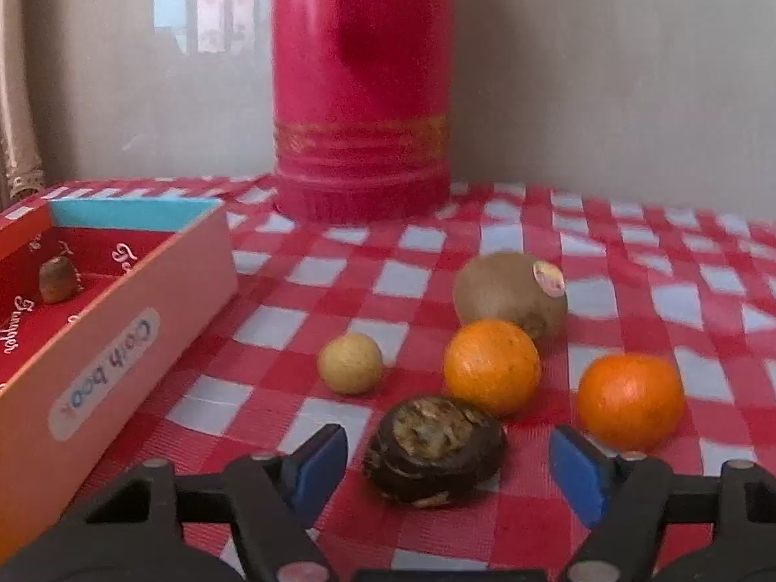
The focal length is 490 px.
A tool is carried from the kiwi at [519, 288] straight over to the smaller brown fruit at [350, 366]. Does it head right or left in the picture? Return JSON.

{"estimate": "left"}

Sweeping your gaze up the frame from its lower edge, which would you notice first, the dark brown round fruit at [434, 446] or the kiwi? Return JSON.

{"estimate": "the dark brown round fruit"}

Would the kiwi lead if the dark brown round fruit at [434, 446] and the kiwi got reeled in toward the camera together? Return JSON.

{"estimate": "no"}

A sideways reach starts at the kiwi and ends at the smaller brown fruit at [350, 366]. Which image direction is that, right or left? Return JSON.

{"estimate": "left"}

